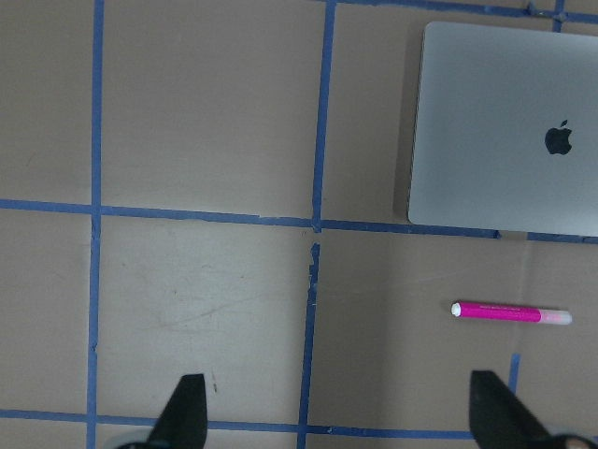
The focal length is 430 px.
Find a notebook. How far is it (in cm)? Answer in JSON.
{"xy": [505, 145], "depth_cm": 46.6}
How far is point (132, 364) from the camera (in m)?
0.489
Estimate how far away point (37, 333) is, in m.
0.482
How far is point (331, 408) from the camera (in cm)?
50.0
